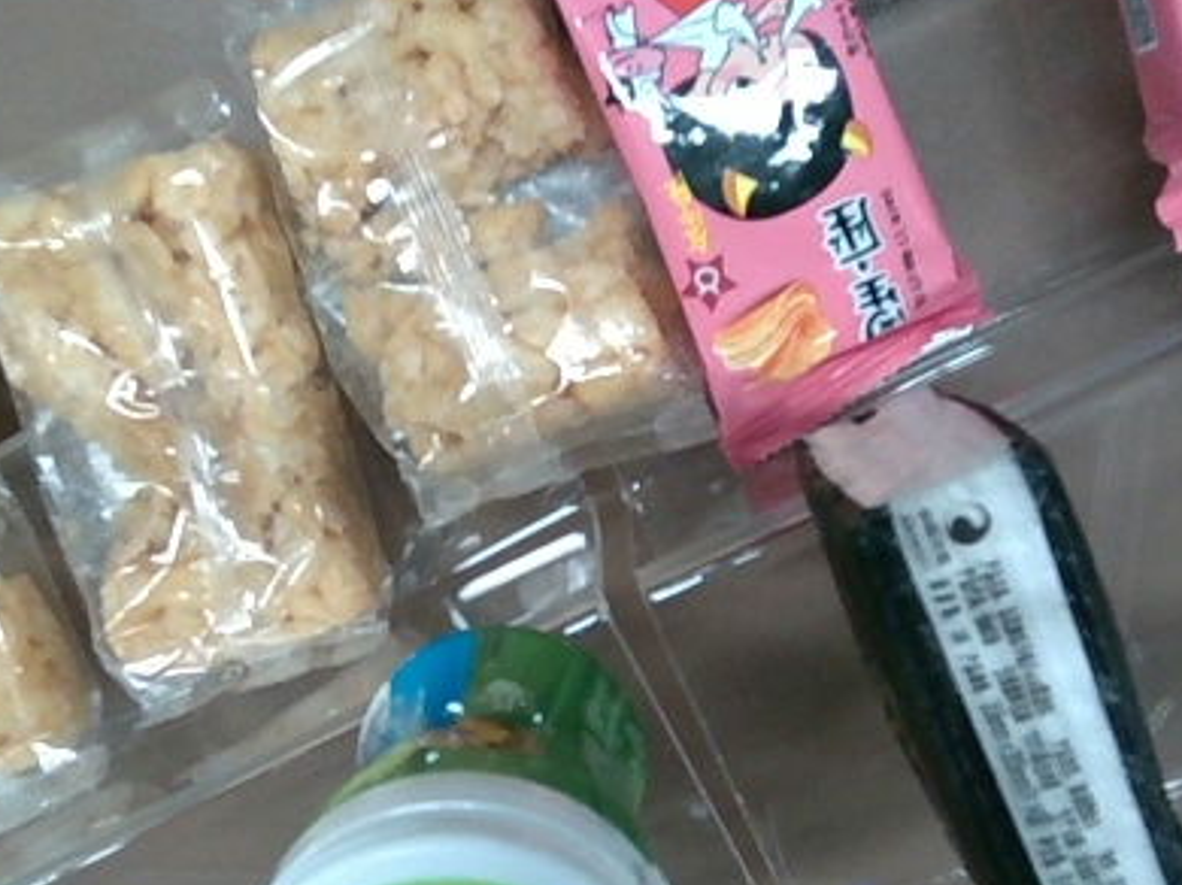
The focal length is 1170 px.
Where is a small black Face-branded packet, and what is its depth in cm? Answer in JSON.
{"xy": [971, 589], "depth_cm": 14.9}
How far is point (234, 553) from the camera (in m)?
0.25
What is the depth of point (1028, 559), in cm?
14.7
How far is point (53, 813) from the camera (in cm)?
27.0
